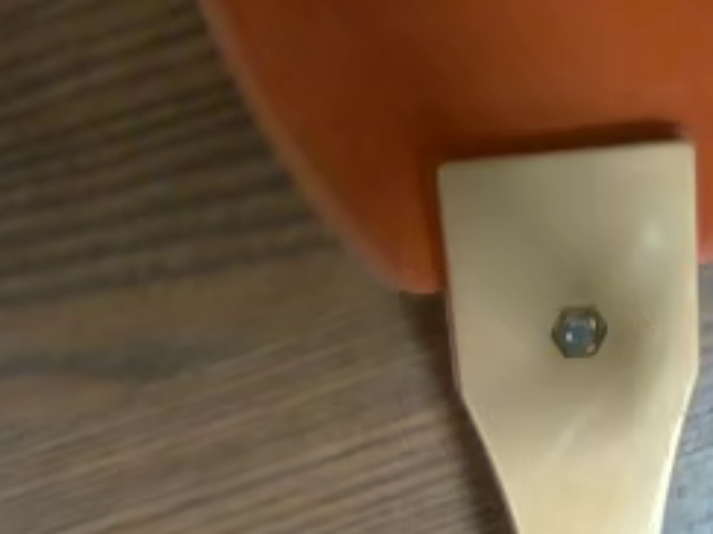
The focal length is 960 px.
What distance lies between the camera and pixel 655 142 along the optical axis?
124 millimetres

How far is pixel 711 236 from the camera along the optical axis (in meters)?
0.130

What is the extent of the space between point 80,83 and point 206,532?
0.230 ft

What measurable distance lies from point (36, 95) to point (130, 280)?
0.028m

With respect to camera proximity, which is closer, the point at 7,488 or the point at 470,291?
the point at 470,291

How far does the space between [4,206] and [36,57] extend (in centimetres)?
2.2

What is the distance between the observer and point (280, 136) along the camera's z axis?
0.445 ft

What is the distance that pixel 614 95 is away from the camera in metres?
0.125

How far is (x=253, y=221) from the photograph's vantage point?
0.475 ft

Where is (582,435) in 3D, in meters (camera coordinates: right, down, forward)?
(0.032, 0.024, 0.130)

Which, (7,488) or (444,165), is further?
(7,488)

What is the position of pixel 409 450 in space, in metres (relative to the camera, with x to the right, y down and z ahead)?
(0.009, 0.029, 0.150)

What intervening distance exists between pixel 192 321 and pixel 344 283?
0.077 ft

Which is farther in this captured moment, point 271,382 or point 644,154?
point 271,382

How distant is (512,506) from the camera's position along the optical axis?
0.433ft

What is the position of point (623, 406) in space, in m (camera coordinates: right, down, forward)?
(0.037, 0.019, 0.129)

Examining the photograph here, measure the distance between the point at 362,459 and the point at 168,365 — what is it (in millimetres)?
33

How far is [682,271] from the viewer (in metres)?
0.125

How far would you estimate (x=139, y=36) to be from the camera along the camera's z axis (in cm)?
14.1

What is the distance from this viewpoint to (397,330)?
14.7cm

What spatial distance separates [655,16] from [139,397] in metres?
0.093
